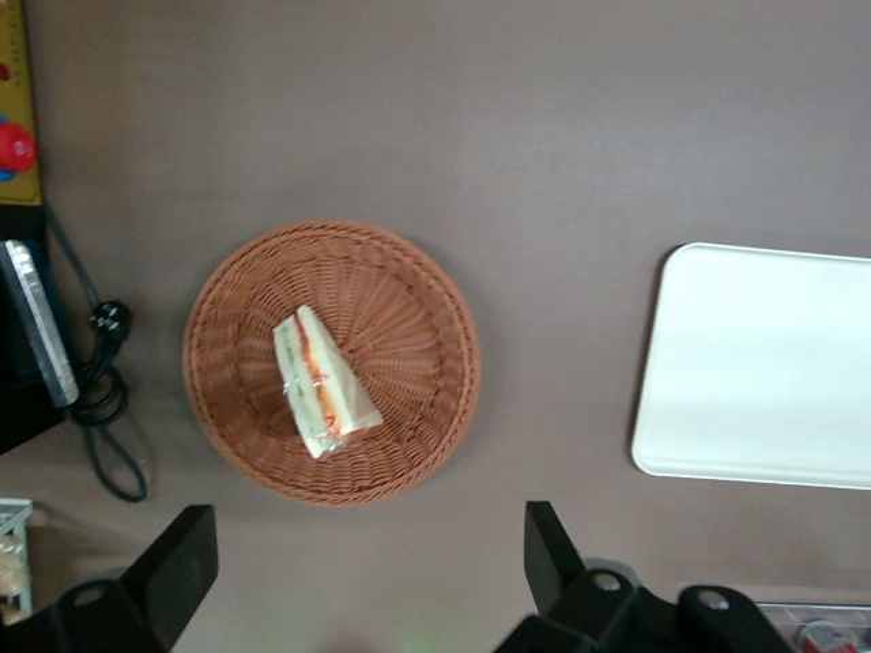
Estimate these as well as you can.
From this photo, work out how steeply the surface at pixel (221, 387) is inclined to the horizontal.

approximately 59 deg

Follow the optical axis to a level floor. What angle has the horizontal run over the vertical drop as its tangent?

approximately 12 deg

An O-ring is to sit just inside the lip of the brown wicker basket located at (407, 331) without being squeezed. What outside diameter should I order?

approximately 11 inches

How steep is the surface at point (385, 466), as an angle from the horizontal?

approximately 55 deg

